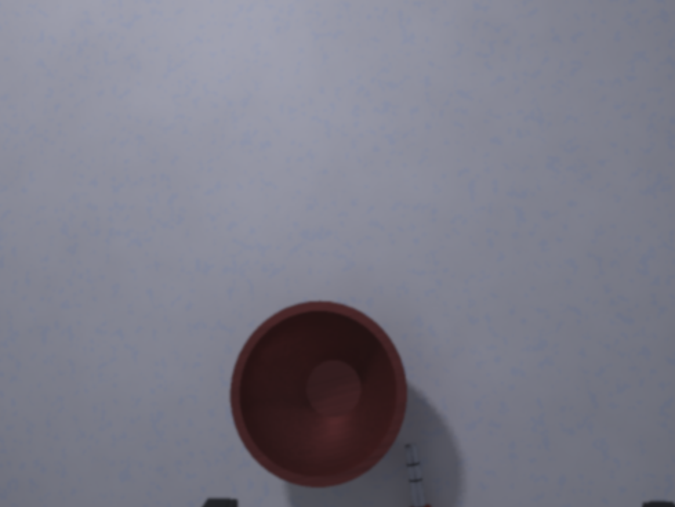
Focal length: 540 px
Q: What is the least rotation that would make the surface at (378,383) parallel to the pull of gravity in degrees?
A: 42
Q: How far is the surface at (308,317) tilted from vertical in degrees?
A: 26
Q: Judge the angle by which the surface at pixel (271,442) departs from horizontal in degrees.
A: 62
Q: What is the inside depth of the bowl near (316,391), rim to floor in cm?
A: 3.1
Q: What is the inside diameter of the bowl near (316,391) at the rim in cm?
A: 7.5
